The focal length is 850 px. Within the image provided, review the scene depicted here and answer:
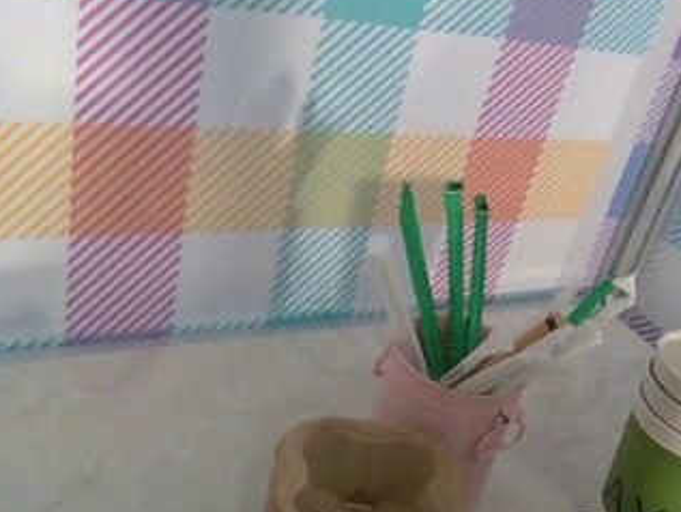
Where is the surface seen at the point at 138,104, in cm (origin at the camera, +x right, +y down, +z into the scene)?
(-14.1, -10.5, 61.4)

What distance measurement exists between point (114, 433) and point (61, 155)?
19.6 cm

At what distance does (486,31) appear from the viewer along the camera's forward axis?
0.723 m

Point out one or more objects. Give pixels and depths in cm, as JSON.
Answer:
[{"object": "pink pot", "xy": [443, 394], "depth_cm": 50.4}, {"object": "takeout coffee", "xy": [679, 472], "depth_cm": 53.0}]

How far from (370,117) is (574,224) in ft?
1.000

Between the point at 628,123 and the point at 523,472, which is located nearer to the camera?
the point at 523,472

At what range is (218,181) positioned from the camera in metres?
0.674

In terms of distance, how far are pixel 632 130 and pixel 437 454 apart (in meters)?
0.518

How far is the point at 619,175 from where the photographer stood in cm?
89.8

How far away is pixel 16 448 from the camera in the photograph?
1.777ft

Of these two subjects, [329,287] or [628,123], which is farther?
[628,123]

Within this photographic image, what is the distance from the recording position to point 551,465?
0.640 metres

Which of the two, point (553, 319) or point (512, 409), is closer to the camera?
point (553, 319)

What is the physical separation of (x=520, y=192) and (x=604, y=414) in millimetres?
238

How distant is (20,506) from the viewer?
0.500 m

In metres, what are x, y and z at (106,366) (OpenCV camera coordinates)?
(-0.175, 0.084, 0.635)

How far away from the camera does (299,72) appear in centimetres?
66.1

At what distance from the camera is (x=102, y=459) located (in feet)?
1.803
